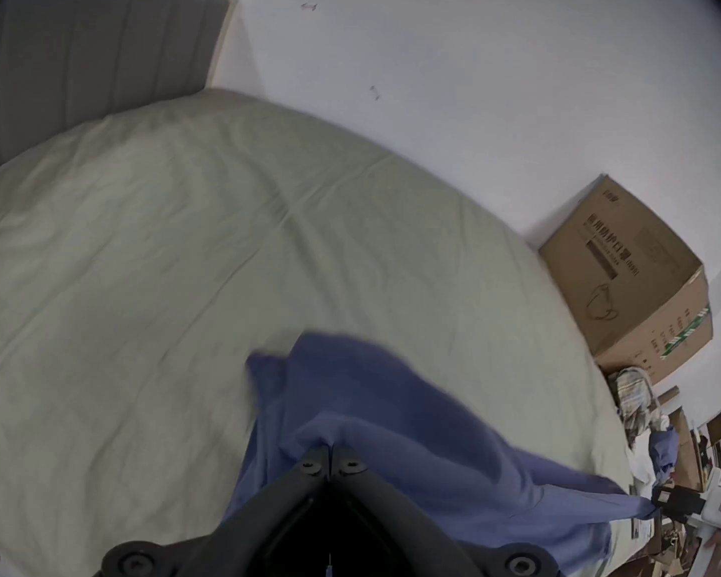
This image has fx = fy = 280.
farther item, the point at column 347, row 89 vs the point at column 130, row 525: the point at column 347, row 89
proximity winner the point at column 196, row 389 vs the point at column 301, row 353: the point at column 196, row 389
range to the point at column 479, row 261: 592 millimetres
